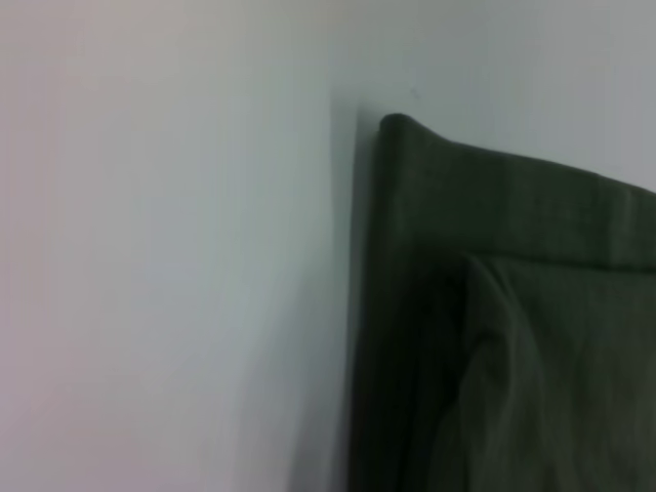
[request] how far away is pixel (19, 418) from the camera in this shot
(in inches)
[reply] Roughly 5.6 in.
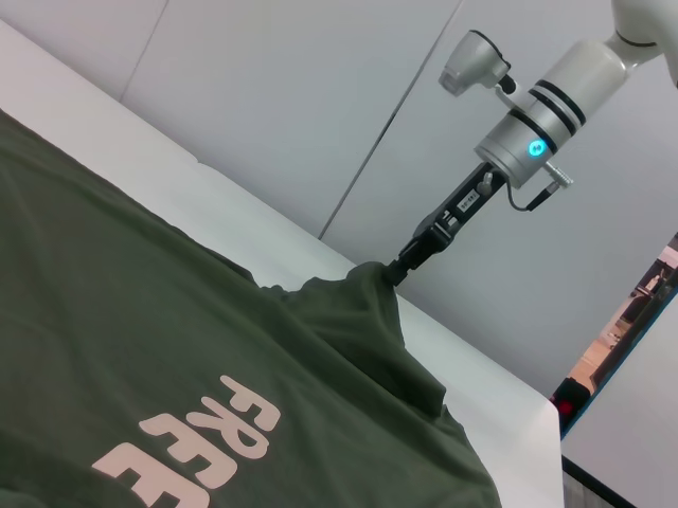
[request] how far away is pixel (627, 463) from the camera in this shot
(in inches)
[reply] Roughly 88.6 in.
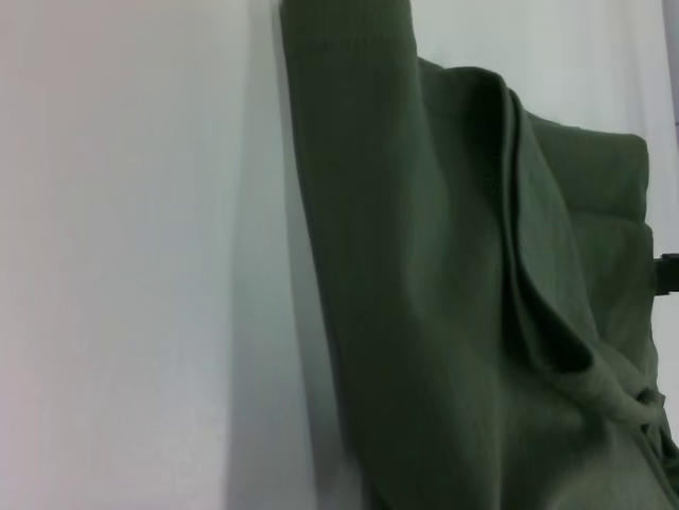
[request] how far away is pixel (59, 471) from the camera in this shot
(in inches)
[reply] Roughly 5.0 in.
